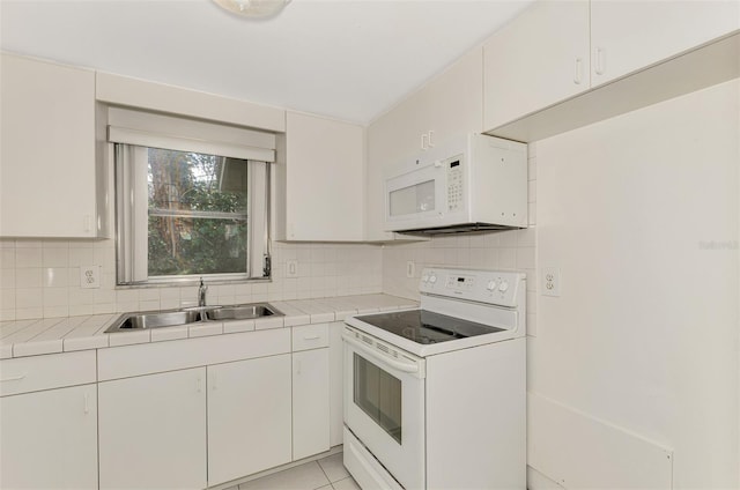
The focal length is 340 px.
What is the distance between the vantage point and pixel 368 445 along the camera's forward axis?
5.53 ft

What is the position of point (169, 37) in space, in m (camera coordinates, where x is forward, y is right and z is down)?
(1.49, -0.88, -0.91)

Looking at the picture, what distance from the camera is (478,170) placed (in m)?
1.50

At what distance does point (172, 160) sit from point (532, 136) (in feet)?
7.08

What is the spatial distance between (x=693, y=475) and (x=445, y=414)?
832 mm

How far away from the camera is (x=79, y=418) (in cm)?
147

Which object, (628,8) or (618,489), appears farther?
(618,489)

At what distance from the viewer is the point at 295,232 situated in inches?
88.0

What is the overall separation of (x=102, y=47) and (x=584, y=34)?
6.58 ft

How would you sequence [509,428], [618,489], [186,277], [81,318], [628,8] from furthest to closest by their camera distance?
[186,277], [81,318], [509,428], [618,489], [628,8]

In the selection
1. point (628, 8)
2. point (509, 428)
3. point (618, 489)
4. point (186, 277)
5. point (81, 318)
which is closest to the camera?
point (628, 8)

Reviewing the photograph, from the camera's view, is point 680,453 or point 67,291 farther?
point 67,291

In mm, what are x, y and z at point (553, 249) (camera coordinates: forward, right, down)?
(1591, 858, 19)

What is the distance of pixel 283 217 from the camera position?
7.47ft

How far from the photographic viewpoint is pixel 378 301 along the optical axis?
2.45 meters

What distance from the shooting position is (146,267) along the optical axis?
215 cm

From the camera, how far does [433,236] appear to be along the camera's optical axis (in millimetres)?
2262

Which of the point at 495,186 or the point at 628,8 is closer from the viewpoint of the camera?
the point at 628,8

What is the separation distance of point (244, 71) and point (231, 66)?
0.07 m

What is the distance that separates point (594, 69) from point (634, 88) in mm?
161

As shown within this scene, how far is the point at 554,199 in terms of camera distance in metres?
1.59

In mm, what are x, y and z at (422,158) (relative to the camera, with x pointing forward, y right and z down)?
(1736, 269, -440)

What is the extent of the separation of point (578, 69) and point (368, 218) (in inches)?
60.9
